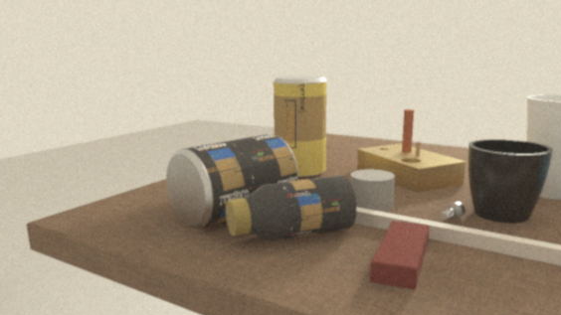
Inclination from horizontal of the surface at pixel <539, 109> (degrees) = 84
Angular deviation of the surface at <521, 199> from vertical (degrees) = 12
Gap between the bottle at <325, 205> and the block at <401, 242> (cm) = 2.9
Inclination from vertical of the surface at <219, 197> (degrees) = 1
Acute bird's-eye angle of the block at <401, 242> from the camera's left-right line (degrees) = 68
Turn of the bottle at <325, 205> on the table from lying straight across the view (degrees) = 21
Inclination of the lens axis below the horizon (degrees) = 13
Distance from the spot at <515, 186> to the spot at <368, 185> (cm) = 13.0
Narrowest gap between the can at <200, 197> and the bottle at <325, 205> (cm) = 0.8
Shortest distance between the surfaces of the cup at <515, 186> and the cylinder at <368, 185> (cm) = 7.0
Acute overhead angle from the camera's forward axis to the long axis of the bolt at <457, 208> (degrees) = 48
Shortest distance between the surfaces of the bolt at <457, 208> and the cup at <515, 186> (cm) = 1.3
